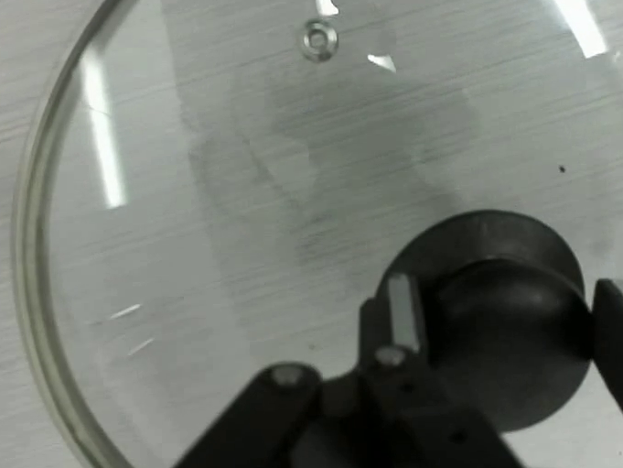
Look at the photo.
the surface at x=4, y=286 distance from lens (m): 0.351
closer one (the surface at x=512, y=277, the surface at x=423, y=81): surface at x=512, y=277
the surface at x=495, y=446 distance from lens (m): 0.092
